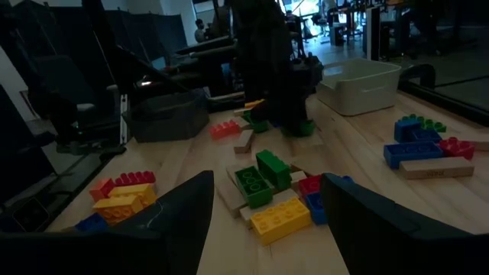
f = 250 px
From the camera's view, relative to the green brick at column 255, row 190, the blue brick at column 422, row 134 is on the right.
From the camera's view, the blue block at column 411, row 151 is located, with respect to the hand, on the right.
Vertical direction of the blue brick at column 422, row 134 from the green brick at column 255, row 190 in the frame: up
